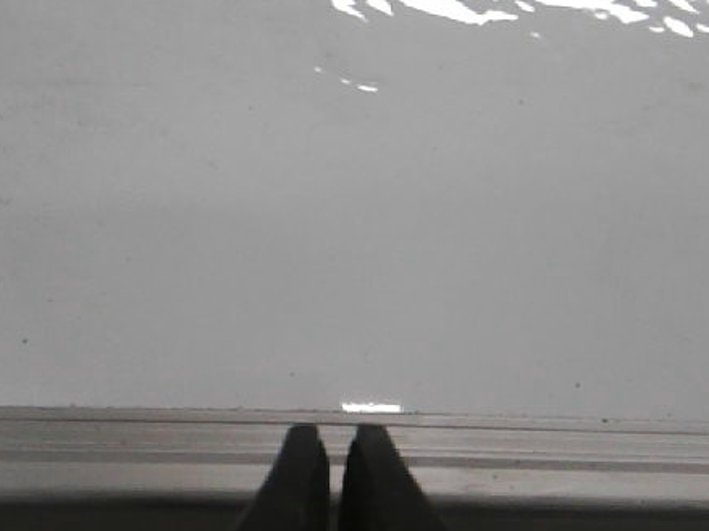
[request] Who's farther from the camera here, the spot at [465, 31] or the spot at [23, 485]?
[reply] spot at [465, 31]
[request] What's the camera's distance to the spot at [464, 355], in centimetres? Just the number.
[reply] 17.2
[request] Which object, the spot at [591, 12] or the spot at [614, 443], has more distance to the camera?
[reply] spot at [591, 12]
[request] Could you work out the distance between the spot at [417, 175] and the spot at [465, 31], in centimetres? Just the number.
[reply] 3.5
